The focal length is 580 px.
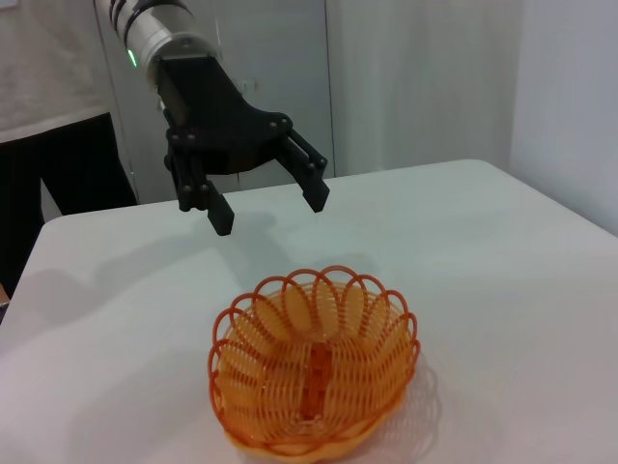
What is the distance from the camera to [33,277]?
597 mm

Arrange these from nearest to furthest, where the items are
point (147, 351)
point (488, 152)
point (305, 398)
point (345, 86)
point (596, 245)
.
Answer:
point (305, 398)
point (147, 351)
point (596, 245)
point (488, 152)
point (345, 86)

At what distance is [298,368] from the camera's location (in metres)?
0.435

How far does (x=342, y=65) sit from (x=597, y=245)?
1.465 meters

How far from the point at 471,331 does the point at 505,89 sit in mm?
664

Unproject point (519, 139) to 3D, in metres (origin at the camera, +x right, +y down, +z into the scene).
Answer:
(0.288, -0.133, 0.834)

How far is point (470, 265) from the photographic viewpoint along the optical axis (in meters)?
0.587

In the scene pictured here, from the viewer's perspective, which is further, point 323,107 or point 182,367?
point 323,107

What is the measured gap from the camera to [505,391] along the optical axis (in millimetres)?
422

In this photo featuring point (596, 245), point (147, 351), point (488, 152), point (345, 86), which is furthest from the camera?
point (345, 86)

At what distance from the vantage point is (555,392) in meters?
0.420

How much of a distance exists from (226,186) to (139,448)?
1.807 m

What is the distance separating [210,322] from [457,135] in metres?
0.864

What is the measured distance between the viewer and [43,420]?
1.357 ft

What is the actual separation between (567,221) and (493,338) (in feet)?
0.837

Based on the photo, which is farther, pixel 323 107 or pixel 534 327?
pixel 323 107

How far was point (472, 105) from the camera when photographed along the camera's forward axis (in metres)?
1.147

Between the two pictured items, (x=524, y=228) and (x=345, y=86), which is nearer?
(x=524, y=228)

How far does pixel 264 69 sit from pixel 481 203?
1465 millimetres

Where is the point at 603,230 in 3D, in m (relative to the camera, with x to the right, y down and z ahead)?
(0.315, -0.003, 0.646)

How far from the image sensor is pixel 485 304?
0.523 meters

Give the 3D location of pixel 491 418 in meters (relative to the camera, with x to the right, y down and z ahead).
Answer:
(0.120, 0.125, 0.400)

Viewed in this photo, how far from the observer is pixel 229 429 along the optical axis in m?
0.354
